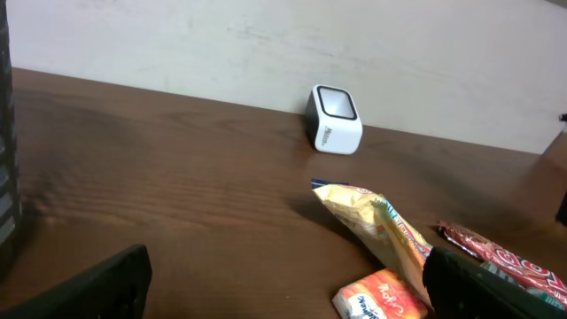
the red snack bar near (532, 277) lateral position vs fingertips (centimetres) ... 31.2 right
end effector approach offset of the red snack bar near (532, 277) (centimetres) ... 18.7
